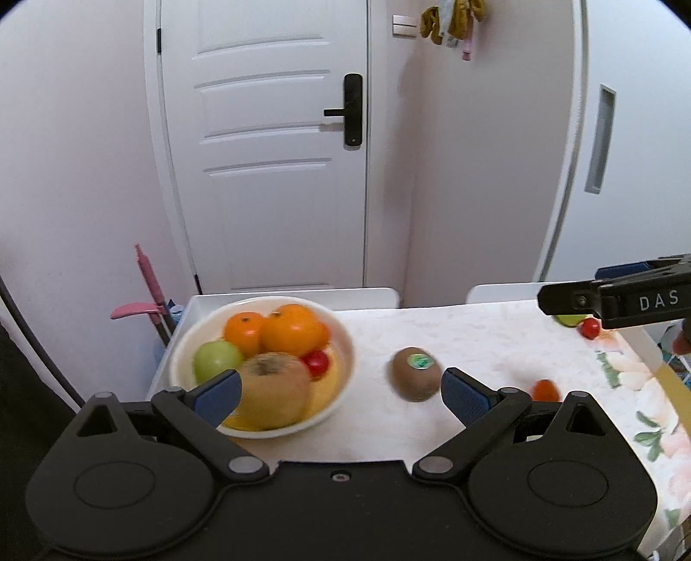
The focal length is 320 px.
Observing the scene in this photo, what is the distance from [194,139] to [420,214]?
3.029ft

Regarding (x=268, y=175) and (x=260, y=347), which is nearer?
(x=260, y=347)

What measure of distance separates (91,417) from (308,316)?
256 mm

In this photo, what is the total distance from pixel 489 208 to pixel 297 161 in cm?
75.2

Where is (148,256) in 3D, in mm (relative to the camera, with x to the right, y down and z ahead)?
(-725, -159, 1045)

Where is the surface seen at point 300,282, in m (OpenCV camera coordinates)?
(-0.186, -0.076, 1.447)

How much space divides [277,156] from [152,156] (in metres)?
0.505

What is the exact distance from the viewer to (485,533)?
4.0 centimetres

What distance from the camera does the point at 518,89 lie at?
45.2cm

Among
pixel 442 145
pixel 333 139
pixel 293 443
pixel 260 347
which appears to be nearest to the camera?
pixel 293 443

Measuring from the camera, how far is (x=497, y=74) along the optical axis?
19.85 inches

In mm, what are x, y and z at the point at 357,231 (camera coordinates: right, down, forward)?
(66, -281, 1316)

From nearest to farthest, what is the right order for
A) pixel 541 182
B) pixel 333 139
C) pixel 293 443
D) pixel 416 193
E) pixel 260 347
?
pixel 293 443 < pixel 260 347 < pixel 541 182 < pixel 333 139 < pixel 416 193

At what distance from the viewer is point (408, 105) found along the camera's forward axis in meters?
1.019

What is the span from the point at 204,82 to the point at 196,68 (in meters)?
0.069

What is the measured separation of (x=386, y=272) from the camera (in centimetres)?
145.1

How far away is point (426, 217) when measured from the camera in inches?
43.93

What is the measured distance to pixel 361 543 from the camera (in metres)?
0.041

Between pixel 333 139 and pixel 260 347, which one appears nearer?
pixel 260 347

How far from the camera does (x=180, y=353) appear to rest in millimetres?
321

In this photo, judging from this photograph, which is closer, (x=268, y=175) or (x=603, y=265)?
(x=603, y=265)

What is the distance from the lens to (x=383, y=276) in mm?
1463

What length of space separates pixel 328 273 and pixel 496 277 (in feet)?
2.853
